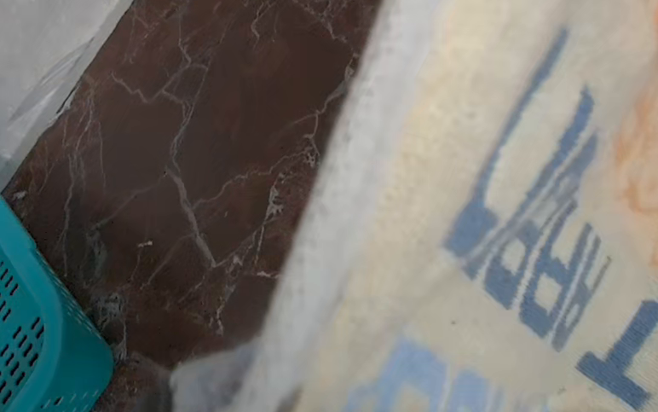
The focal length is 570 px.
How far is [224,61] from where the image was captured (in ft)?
1.38

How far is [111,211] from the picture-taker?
1.357ft

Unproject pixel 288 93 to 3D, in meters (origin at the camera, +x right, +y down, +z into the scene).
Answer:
(-0.029, -0.073, 0.397)

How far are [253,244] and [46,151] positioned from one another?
21.4 centimetres

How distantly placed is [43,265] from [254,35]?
0.22 metres

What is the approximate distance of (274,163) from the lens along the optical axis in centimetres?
38.5

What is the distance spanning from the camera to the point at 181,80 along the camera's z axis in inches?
16.82

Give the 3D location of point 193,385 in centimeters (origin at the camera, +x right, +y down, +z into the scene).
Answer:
(-2.2, 2.6, 9.6)

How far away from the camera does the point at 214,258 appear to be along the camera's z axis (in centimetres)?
37.9

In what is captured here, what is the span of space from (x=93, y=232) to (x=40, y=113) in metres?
0.13

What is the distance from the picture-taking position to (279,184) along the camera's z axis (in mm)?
379

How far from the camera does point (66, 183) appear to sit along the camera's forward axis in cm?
43.4

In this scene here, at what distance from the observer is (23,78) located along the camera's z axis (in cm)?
46.2

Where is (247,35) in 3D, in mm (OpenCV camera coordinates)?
(-61, -120, 421)

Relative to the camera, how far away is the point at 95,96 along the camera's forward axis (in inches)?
17.78
